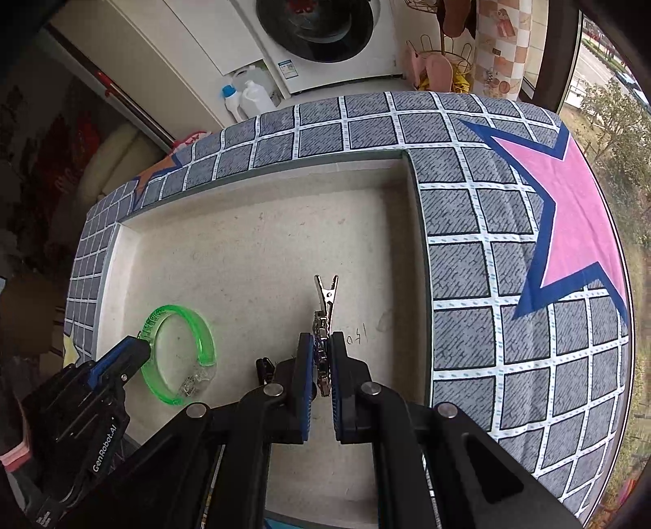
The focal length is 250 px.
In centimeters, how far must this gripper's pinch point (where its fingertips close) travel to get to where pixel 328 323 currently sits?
1.3

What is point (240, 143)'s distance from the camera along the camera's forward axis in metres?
0.215

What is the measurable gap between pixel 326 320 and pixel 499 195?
14.1 cm

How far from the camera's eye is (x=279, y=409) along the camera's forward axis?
0.071m

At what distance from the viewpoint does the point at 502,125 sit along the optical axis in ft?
0.458

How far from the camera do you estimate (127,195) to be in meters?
0.273

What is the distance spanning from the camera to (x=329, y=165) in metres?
0.141

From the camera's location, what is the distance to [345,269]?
0.147m

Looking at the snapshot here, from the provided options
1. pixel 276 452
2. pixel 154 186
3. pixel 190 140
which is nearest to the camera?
pixel 276 452

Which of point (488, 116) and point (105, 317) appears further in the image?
point (105, 317)

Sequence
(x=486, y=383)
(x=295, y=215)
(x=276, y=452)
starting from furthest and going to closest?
1. (x=295, y=215)
2. (x=276, y=452)
3. (x=486, y=383)

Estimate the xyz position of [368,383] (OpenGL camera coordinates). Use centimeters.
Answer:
(1.7, -3.5, -7.8)

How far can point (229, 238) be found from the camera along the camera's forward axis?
0.596 feet

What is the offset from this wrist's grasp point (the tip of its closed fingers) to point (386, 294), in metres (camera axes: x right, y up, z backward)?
(0.037, 0.027, -0.006)

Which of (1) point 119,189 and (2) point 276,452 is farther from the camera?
(1) point 119,189

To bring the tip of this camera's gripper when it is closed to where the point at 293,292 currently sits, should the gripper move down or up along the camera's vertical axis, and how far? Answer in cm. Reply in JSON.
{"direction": "up", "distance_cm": 2.8}

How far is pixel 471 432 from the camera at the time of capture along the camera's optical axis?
51mm

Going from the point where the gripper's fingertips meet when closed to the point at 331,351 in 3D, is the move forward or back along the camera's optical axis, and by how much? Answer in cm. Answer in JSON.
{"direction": "back", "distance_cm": 2.7}

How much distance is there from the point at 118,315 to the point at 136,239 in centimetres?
9.0

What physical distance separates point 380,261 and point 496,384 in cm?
10.1

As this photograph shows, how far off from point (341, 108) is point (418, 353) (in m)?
0.204

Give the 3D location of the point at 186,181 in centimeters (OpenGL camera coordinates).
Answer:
(-14.1, 10.2, -22.6)

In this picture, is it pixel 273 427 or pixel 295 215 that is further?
pixel 295 215

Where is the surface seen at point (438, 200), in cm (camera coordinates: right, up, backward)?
(7.7, 5.0, -14.3)

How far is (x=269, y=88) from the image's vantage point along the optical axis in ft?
3.236

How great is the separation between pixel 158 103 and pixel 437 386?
1180mm

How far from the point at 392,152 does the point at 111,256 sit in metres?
0.281
